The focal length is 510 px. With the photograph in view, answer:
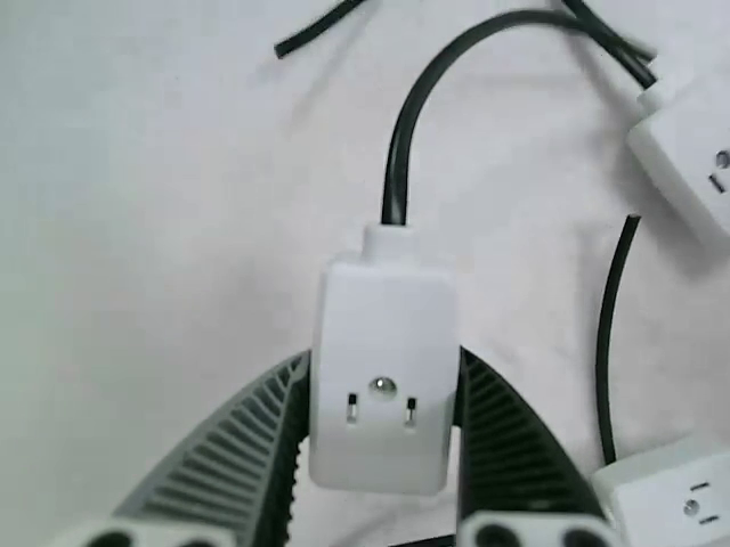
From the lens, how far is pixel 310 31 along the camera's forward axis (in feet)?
0.661

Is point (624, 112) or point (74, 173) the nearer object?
point (624, 112)

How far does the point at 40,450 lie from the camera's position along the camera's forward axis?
275 millimetres

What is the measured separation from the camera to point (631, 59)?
0.578 ft

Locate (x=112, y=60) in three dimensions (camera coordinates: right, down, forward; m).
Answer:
(-0.109, -0.091, 0.222)

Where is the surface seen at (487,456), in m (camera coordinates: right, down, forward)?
(0.021, 0.033, 0.092)

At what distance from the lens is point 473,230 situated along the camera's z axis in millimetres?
199

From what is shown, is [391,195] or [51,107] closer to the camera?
[391,195]

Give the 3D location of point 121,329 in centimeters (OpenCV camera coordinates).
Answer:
(-11.8, 2.7, 24.8)

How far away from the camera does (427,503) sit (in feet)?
0.727

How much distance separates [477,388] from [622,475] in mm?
120

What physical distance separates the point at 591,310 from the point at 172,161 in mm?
183

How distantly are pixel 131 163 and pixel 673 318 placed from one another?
23.0 cm

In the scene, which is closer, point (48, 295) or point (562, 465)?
point (562, 465)

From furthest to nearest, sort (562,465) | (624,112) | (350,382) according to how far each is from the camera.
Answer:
(624,112), (350,382), (562,465)

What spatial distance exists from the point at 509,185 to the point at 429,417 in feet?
0.375

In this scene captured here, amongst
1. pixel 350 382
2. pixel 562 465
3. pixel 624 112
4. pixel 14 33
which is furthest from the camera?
pixel 14 33

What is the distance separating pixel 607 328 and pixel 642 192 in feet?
0.168

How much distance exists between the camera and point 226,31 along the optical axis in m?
0.209

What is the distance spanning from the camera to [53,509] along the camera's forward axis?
28.0 centimetres

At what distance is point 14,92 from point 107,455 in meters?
0.179

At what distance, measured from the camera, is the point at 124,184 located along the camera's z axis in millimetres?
234

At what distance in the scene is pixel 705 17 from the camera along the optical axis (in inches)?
6.70
